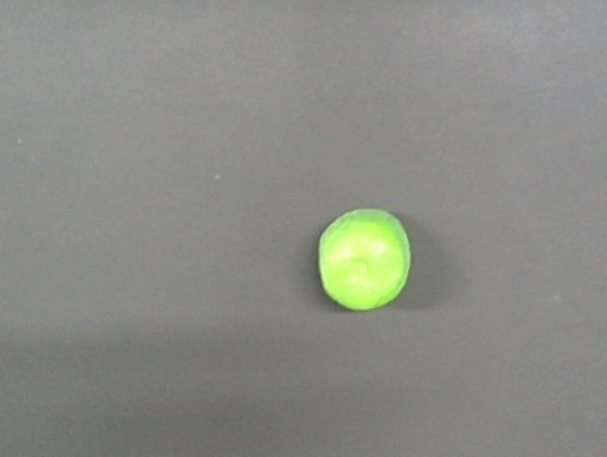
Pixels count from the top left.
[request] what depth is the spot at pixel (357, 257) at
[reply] Approximately 46.4 cm.
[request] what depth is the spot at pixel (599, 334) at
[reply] Approximately 52.3 cm.
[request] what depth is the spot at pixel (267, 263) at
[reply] Approximately 55.4 cm.
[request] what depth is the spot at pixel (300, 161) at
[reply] Approximately 53.9 cm.
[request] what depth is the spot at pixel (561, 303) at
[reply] Approximately 52.5 cm.
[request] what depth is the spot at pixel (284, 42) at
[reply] Approximately 52.9 cm.
